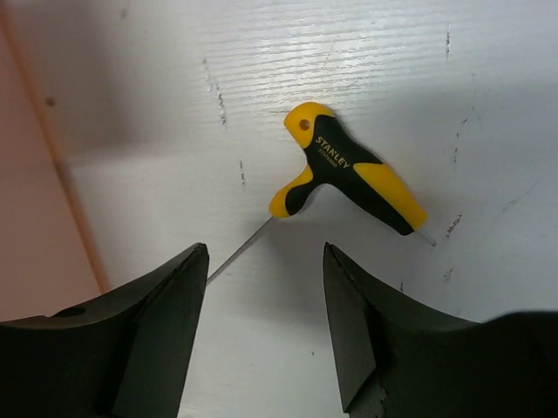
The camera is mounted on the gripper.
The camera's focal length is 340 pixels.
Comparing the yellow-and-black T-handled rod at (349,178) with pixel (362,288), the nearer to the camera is pixel (362,288).
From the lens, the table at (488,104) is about 13.9 cm away.
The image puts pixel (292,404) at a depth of 22.0 cm.
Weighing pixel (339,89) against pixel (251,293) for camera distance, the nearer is pixel (339,89).
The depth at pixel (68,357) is 5.2 cm.
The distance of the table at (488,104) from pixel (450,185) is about 3.6 cm.
